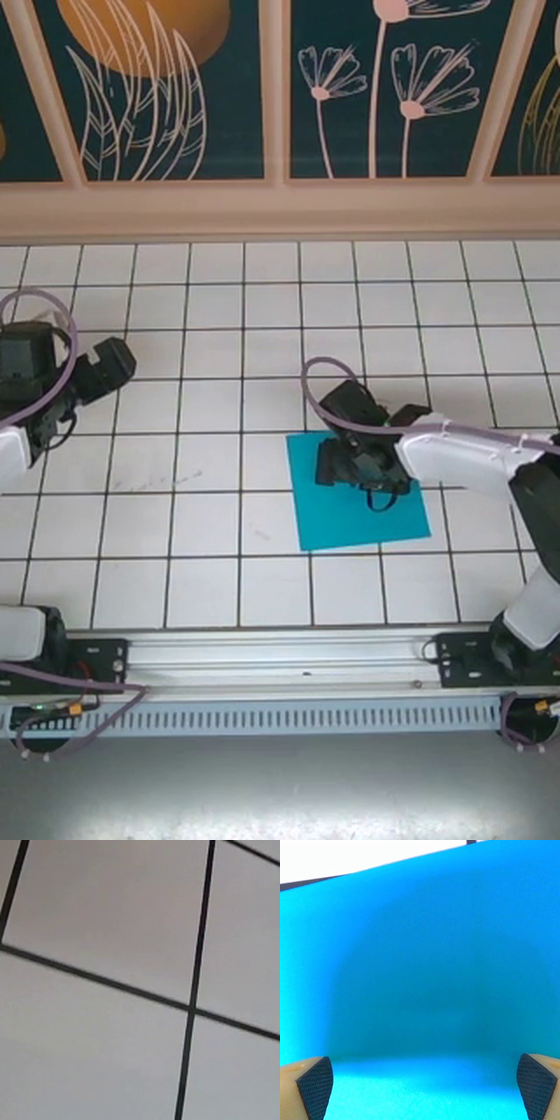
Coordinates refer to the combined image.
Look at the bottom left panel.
> Can you see whether point (1, 1024) or point (225, 921) is farther from the camera?
point (225, 921)
> Say the depth of the table at (72, 921).
23.8 centimetres
> what is distance of point (184, 908) to the camera
27.2 centimetres
> From the camera, how far is point (81, 1030)?
23.2 centimetres
> Tell me how far into the scene point (13, 847) sits, measured from the camera.
22.9 centimetres
> Could you work out the distance between point (142, 937) and the table at (72, 921)?
3.7 centimetres
> Is the gap between the camera and point (136, 865) smaller than 12 centimetres? Answer yes or no.
no
> how far away is point (184, 908) from point (136, 865)
3.4 centimetres
